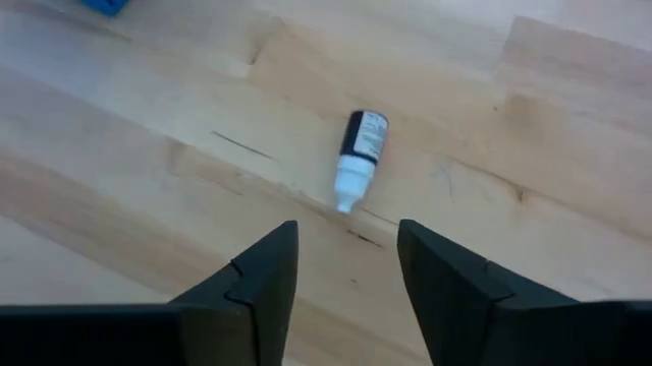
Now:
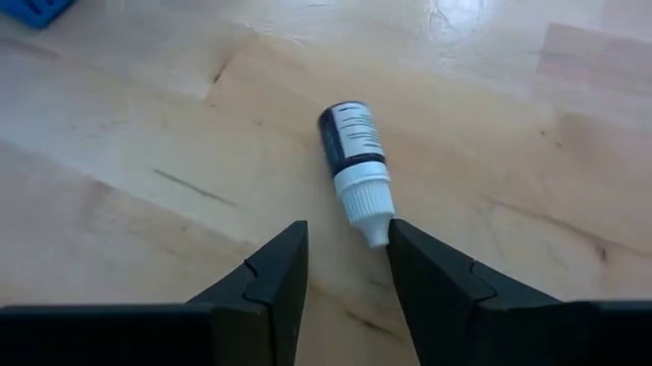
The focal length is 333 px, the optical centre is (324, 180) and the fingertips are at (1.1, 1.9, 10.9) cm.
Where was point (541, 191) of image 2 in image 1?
[486, 153]
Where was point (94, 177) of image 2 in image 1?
[170, 136]
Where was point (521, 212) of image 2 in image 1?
[470, 168]
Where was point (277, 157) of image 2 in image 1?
[302, 125]
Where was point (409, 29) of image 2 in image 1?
[401, 20]
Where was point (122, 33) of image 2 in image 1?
[177, 21]
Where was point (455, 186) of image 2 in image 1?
[426, 148]
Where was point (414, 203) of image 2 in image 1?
[395, 160]
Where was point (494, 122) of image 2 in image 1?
[461, 99]
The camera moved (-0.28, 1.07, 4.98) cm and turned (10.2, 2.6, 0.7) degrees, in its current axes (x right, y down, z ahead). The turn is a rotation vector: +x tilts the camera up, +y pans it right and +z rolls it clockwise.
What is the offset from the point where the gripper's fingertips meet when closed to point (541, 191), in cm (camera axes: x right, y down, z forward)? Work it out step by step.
Match in image 1: (486, 153)
Lens distortion: small
Corrected for the turn = (486, 153) rotated by (-10.2, -2.6, -0.7) degrees = (468, 211)
Parallax in x = 468 - 541 = -73 px
Pixels from centre = 468 - 324 = 144 px
Depth = (focal length · move right - pixels from centre · move ahead) / parallax = (333 · (-0.28) - 144 · 4.98) / (-73) = (-93.24 - 717.12) / (-73) = -810.36 / (-73) = 11.1 cm
Right of the camera = (x - centre x) · depth / focal length = (541 - 324) · 11.1 / 333 = 7.2 cm
Down from the camera = (y - centre y) · depth / focal length = (191 - 180) · 11.1 / 333 = 0.4 cm
Offset = (right, down, depth) - fingertips = (7.2, 0.4, 11.1) - (1.1, 1.9, 10.9) = (6.1, -1.5, 0.2) cm
Between the fingers? no
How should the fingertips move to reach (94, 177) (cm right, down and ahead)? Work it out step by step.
Match in image 1: (170, 136)
Lens distortion: small
Corrected for the turn = (170, 136) rotated by (-10.2, -2.6, -0.7) degrees = (152, 197)
Parallax in x = 152 - 94 = 58 px
Pixels from centre = 152 - 324 = -172 px
Depth = (focal length · move right - pixels from centre · move ahead) / parallax = (333 · (-0.28) - (-172) · 4.98) / 58 = (-93.24 - (-856.56)) / 58 = 763.32 / 58 = 13.2 cm
Right of the camera = (x - centre x) · depth / focal length = (94 - 324) · 13.2 / 333 = -9.1 cm
Down from the camera = (y - centre y) · depth / focal length = (177 - 180) · 13.2 / 333 = -0.1 cm
Offset = (right, down, depth) - fingertips = (-9.1, -0.1, 13.2) - (1.1, 1.9, 10.9) = (-10.2, -2.0, 2.3) cm
Between the fingers? no
